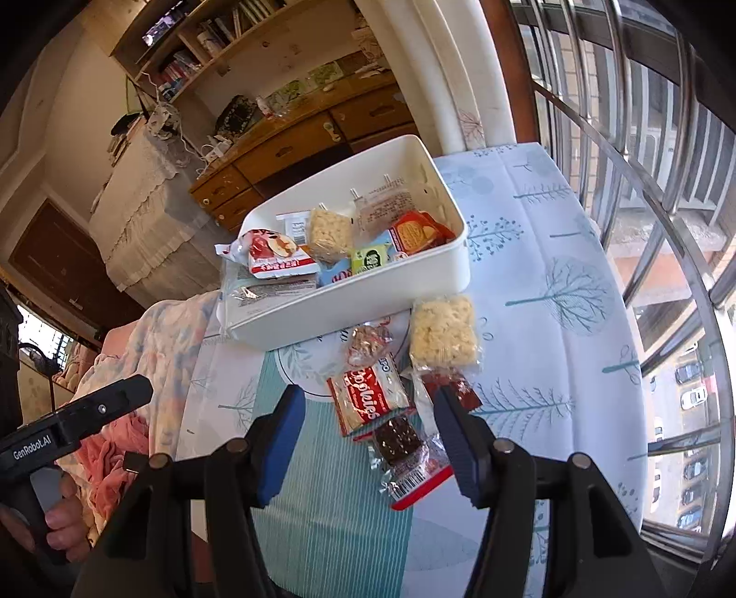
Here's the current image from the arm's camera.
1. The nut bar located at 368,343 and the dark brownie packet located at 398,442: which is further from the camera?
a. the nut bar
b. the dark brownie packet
a
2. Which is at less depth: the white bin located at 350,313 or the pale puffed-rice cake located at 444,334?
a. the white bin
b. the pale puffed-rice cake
b
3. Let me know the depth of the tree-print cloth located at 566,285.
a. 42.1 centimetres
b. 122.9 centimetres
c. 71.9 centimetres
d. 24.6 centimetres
d
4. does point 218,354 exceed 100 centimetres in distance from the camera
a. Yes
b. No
b
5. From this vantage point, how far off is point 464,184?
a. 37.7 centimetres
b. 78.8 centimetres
a
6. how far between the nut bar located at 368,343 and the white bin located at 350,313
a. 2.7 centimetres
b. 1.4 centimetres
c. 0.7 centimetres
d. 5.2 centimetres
d
